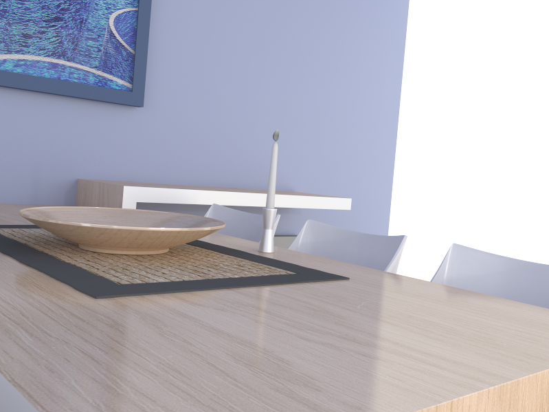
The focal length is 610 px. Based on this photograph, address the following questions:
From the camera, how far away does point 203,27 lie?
310 centimetres

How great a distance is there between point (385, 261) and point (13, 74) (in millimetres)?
1676

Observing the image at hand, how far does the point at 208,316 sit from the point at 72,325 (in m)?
0.20

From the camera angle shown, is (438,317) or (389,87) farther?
(389,87)

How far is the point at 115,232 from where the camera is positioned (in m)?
1.32

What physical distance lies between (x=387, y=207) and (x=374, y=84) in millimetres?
835

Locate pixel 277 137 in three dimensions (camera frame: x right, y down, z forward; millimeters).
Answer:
(8, -190, 1703)

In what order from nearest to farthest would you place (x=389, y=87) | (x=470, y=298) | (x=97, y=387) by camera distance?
1. (x=97, y=387)
2. (x=470, y=298)
3. (x=389, y=87)

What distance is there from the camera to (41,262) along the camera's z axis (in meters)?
1.26

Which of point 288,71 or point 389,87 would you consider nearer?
point 288,71

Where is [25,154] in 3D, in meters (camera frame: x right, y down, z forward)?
(-1.05, -0.22, 2.62)

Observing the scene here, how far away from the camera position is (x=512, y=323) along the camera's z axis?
3.42ft

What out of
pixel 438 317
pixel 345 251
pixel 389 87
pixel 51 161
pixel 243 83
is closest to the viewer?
pixel 438 317

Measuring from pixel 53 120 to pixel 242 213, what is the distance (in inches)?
36.9

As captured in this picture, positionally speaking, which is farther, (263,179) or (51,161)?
(263,179)

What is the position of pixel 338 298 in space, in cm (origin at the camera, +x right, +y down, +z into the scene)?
(12, 17, 115)

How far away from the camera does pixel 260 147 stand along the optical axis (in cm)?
340

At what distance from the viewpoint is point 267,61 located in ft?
11.1

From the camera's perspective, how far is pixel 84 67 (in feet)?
8.75

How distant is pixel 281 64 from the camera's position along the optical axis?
3435mm

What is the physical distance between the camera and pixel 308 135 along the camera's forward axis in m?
3.62

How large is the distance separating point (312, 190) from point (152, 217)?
6.59ft

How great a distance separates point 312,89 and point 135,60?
1174 millimetres
